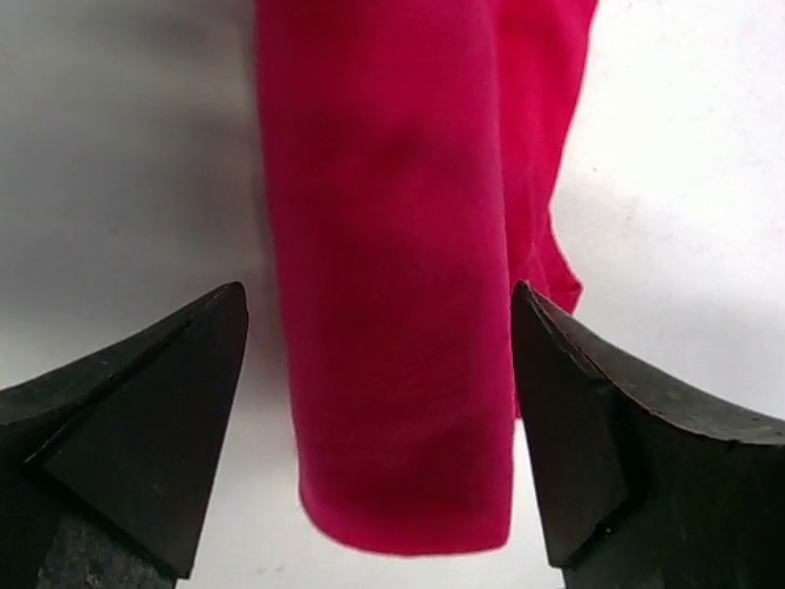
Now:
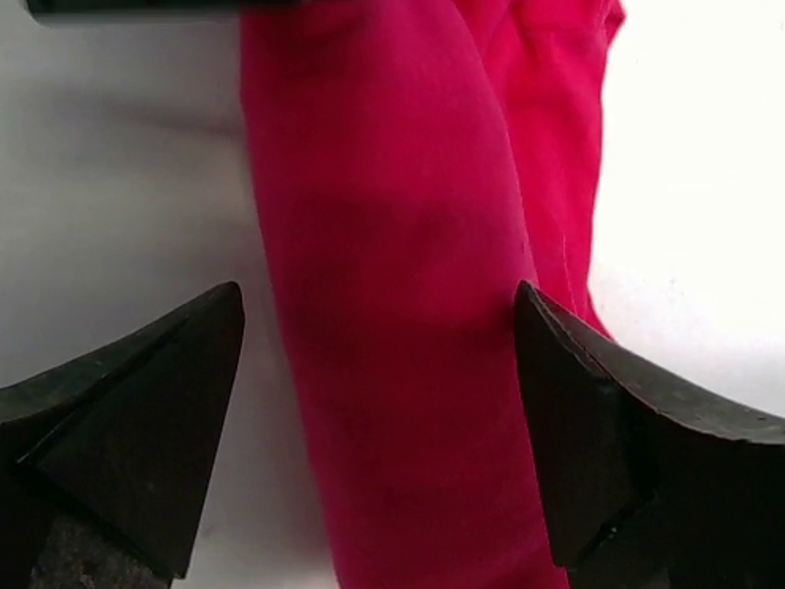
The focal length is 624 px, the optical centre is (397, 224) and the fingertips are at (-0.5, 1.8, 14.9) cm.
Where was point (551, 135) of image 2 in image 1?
[536, 62]
